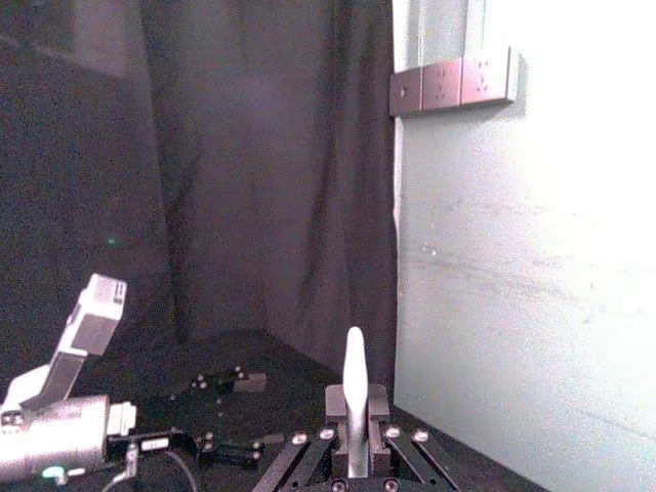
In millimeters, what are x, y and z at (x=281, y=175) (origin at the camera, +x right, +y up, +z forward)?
(-98, 152, 861)

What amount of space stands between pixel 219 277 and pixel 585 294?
68.7 centimetres

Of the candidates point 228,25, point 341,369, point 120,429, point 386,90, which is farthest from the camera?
point 341,369

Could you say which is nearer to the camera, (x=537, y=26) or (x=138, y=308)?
(x=537, y=26)

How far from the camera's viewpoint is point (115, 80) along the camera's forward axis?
67.7cm

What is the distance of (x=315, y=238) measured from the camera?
0.92 meters

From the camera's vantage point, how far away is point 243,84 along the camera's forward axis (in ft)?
2.59

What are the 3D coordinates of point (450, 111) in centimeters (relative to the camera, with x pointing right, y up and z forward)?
(25.2, 27.8, 82.2)

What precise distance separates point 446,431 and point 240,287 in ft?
1.87

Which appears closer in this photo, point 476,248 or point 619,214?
point 619,214

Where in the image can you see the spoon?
(355, 383)

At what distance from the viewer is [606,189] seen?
0.63m

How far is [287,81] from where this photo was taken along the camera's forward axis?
2.695 ft

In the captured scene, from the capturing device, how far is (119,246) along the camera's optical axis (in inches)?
28.81

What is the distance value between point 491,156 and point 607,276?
0.945 feet

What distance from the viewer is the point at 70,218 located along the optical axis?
684mm

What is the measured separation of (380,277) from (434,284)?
0.12 m

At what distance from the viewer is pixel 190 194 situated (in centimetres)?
78.6
